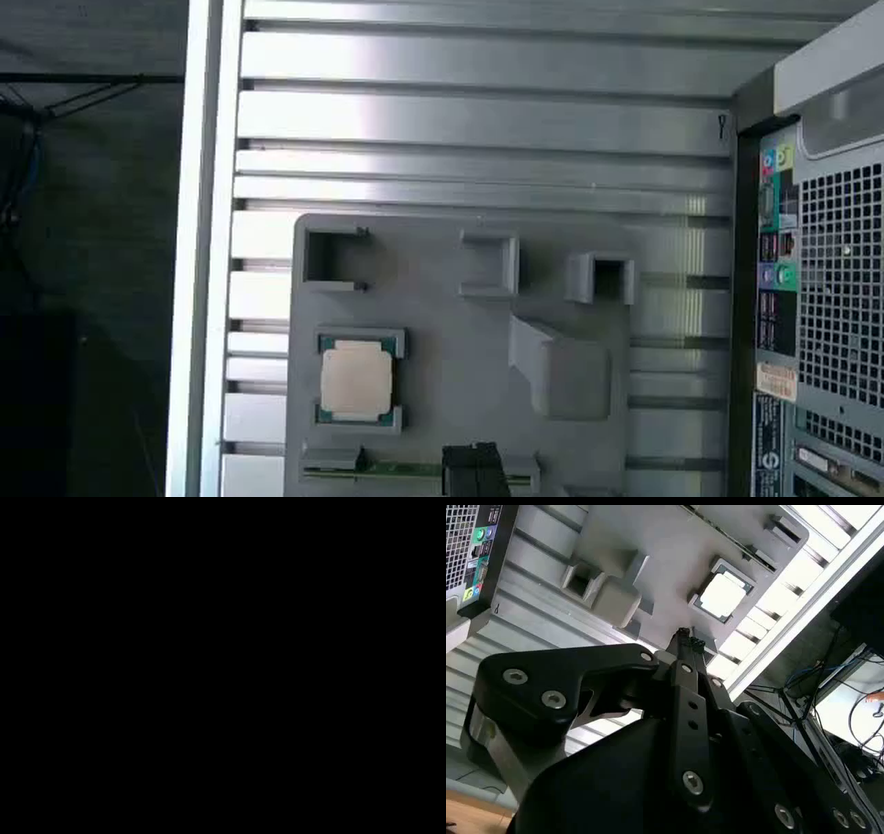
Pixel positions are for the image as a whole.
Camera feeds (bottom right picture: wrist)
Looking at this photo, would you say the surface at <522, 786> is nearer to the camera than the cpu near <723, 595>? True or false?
true

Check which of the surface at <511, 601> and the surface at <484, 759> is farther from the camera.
Probably the surface at <511, 601>.

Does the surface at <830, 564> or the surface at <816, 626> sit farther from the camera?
That would be the surface at <816, 626>.

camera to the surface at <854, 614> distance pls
Approximately 110.8 cm.

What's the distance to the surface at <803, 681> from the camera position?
It's roughly 136.5 cm from the lens.

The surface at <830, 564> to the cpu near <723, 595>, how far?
Close to 13.3 cm.

